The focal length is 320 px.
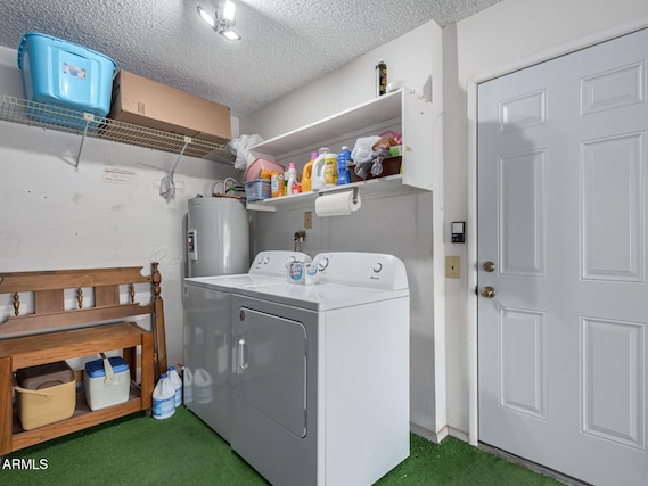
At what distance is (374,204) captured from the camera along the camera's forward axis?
216 centimetres

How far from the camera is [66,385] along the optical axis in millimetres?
1942

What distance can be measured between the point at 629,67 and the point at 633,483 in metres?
1.82

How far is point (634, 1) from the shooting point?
53.7 inches

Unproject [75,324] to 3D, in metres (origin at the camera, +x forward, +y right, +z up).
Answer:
(2.30, -1.72, -0.57)

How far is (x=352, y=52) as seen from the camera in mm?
2220

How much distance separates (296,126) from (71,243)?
1898mm

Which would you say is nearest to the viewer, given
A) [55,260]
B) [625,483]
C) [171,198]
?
[625,483]

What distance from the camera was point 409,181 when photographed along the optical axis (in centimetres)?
167

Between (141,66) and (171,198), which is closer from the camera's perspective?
(141,66)

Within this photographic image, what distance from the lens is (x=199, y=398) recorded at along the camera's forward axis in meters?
2.20

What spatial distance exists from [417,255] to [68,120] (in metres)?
2.40

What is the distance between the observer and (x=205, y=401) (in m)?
2.14

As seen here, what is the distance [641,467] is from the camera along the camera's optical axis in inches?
53.9

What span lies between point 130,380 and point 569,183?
303 centimetres

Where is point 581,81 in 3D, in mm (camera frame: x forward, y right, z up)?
(1512, 1223, 767)

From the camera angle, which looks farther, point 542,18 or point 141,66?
point 141,66

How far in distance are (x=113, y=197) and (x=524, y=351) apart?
2.97 meters

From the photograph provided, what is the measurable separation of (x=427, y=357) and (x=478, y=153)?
1.23m

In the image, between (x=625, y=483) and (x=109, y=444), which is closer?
(x=625, y=483)

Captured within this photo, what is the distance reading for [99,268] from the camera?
248 cm

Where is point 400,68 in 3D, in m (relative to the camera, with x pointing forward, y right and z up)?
(2.03, 0.48, 1.10)

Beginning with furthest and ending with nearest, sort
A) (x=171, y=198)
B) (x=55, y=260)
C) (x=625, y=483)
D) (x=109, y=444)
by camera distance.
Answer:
(x=171, y=198)
(x=55, y=260)
(x=109, y=444)
(x=625, y=483)
